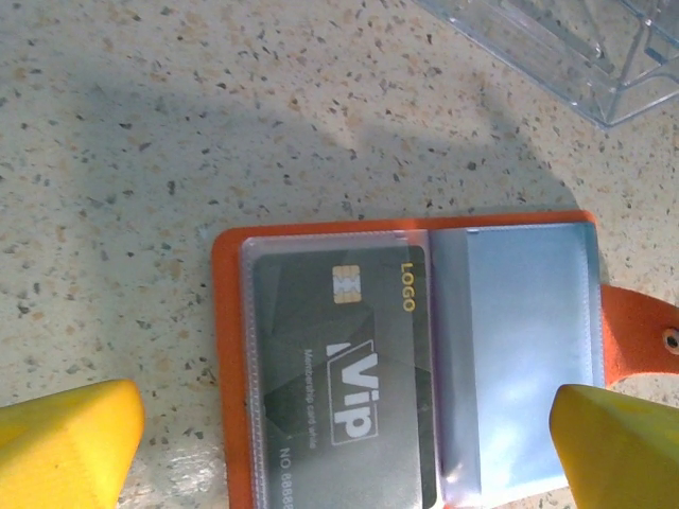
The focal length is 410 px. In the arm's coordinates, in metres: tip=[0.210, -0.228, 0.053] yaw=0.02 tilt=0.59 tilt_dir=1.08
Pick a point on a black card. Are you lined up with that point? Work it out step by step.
Black card: pixel (340, 383)
Where the gripper would land: (313, 372)
Error right in the image ~ 0.009 m
Error up in the image ~ -0.004 m
Image right, in the arm's axes = (cos(yaw), sin(yaw)) = (cos(0.02), sin(0.02)) = (1.000, 0.020)
Image up, in the arm's axes = (-sin(yaw), cos(yaw)) = (-0.020, 1.000)
Move = error right * image right + error up * image up = 0.009 * (1.000, 0.020) + (-0.004) * (-0.020, 1.000) = (0.009, -0.004) m
Goal = tip + move = (0.210, -0.228) + (0.009, -0.004) = (0.219, -0.232) m
Length of the move = sqrt(0.009**2 + (-0.004)**2) = 0.010 m
Lined up (within 0.02 m)? 0.010 < 0.02, so yes
